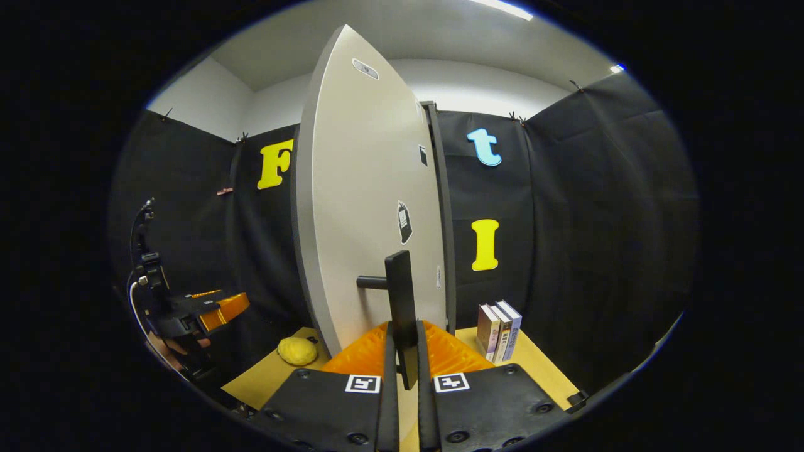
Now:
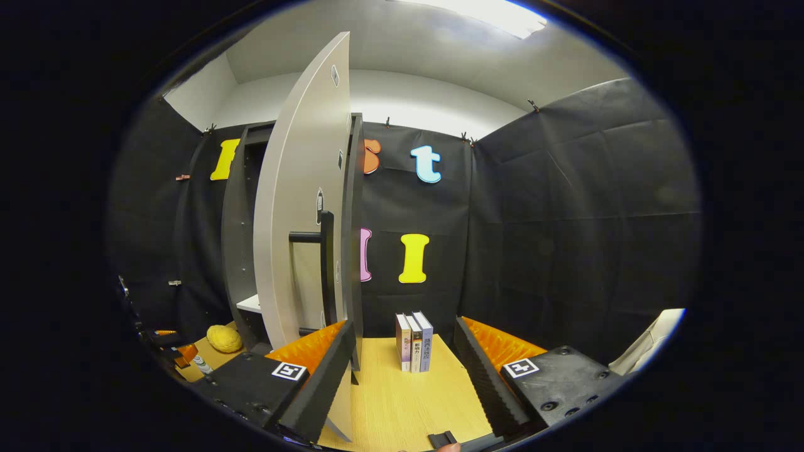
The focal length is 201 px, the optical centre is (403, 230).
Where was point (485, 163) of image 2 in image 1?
[540, 142]
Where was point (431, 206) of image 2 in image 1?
[496, 190]
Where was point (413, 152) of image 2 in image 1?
[470, 136]
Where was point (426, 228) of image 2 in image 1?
[495, 213]
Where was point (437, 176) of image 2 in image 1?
[497, 158]
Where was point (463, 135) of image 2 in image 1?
[512, 115]
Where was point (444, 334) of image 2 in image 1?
hidden
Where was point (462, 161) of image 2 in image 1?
[517, 141]
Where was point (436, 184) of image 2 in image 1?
[498, 167]
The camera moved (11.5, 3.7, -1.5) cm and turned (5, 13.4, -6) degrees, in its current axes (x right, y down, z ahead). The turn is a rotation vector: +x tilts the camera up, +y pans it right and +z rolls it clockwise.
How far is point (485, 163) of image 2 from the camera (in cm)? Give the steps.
Same point in image 1: (540, 142)
Lens distortion: too large to triangulate
Depth ≈ 101.6 cm
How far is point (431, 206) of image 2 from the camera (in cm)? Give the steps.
Same point in image 1: (496, 190)
Lens distortion: too large to triangulate
Depth ≈ 104.6 cm
